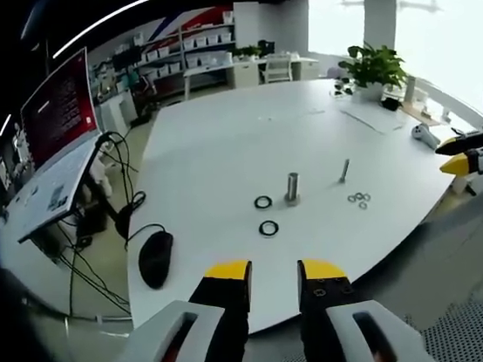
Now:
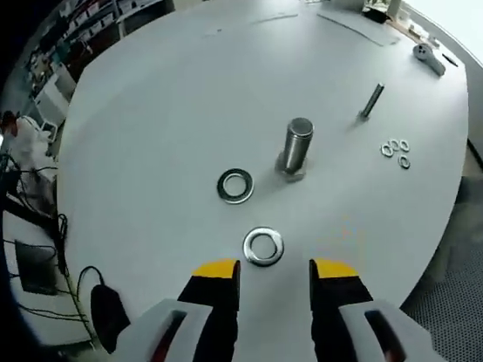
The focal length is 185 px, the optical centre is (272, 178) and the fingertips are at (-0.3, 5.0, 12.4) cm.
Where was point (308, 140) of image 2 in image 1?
[296, 180]
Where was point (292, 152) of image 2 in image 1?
[291, 188]
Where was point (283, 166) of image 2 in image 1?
[287, 197]
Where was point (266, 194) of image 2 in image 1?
[276, 210]
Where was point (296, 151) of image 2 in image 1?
[292, 188]
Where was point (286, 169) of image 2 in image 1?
[288, 198]
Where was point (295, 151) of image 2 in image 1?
[292, 188]
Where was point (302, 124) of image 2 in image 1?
[294, 174]
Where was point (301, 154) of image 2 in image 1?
[294, 189]
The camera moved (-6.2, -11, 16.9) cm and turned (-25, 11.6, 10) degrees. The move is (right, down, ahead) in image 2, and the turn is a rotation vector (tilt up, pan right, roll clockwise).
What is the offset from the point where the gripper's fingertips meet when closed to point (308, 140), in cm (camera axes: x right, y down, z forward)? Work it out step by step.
Same point in image 1: (296, 180)
Lens distortion: small
Without the rotation = (296, 180) rotated by (25, -11.6, -10) degrees = (251, 93)
Parallax in x = 251 - 308 = -57 px
Pixels from centre = 251 - 272 = -21 px
Depth = (focal length * move right - pixels from centre * move ahead) / parallax = (185 * (-6.2) - (-21) * 16.9) / (-57) = (-1147 - (-354.9)) / (-57) = -792.1 / (-57) = 13.9 cm
Right of the camera = (x - centre x) * depth / focal length = (308 - 272) * 13.9 / 185 = 2.7 cm
Down from the camera = (y - centre y) * depth / focal length = (140 - 178) * 13.9 / 185 = -2.9 cm
Offset = (right, down, depth) - fingertips = (2.7, -2.9, 13.9) - (-0.3, 5.0, 12.4) = (3.0, -7.9, 1.5) cm
Between the fingers? no
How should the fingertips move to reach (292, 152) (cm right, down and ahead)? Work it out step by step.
Same point in image 1: (291, 188)
Lens distortion: small
Without the rotation = (291, 188) rotated by (25, -11.6, -10) degrees = (247, 103)
Parallax in y = 103 - 152 = -49 px
Pixels from centre = 103 - 178 = -75 px
Depth = (focal length * move down - pixels from centre * move ahead) / parallax = (185 * (-11) - (-75) * 16.9) / (-49) = (-2035 - (-1267.5)) / (-49) = -767.5 / (-49) = 15.7 cm
Right of the camera = (x - centre x) * depth / focal length = (292 - 272) * 15.7 / 185 = 1.7 cm
Down from the camera = (y - centre y) * depth / focal length = (152 - 178) * 15.7 / 185 = -2.2 cm
Offset = (right, down, depth) - fingertips = (1.7, -2.2, 15.7) - (-0.3, 5.0, 12.4) = (2.0, -7.2, 3.3) cm
Between the fingers? no
